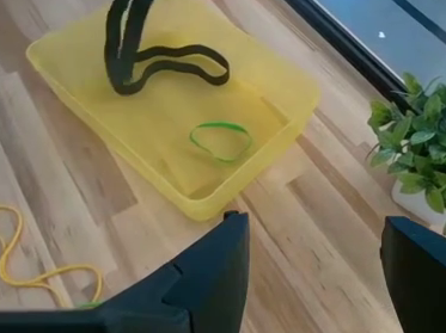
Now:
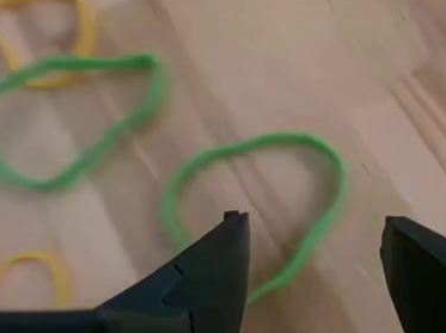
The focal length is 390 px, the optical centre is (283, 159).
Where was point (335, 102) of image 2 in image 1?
hidden
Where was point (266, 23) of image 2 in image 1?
hidden
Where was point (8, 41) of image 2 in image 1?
[62, 287]
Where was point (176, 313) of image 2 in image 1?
on the gripper
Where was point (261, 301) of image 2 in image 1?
out of view
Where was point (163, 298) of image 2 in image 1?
on the gripper
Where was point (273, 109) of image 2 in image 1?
hidden
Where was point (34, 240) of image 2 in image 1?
out of view
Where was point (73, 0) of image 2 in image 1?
[95, 267]
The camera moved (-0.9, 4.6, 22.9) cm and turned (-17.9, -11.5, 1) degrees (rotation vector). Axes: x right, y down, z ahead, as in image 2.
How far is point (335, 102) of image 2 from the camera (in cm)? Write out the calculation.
In image 1: hidden, so can't triangulate
Depth by eye ≈ 13.6 cm
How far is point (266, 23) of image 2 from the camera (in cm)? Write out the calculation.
In image 1: hidden, so can't triangulate
Depth by eye ≈ 14.5 cm
